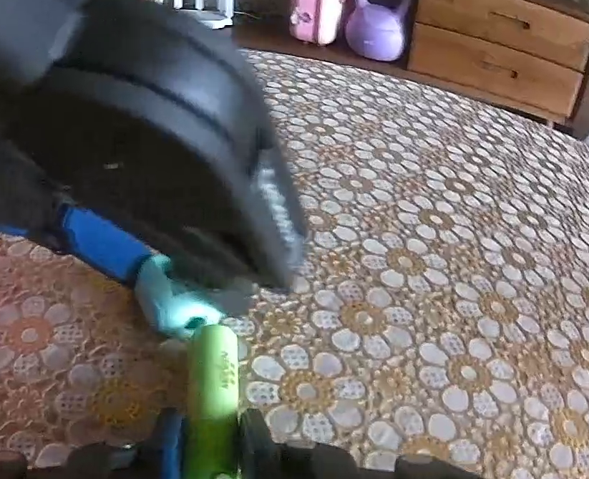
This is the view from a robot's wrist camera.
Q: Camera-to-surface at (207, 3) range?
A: 1688 millimetres
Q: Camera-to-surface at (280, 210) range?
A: 117 millimetres
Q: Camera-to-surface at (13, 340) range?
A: 188 millimetres
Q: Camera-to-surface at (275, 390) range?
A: 188 millimetres
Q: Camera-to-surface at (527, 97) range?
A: 1417 millimetres
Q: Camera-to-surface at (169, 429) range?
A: 114 millimetres
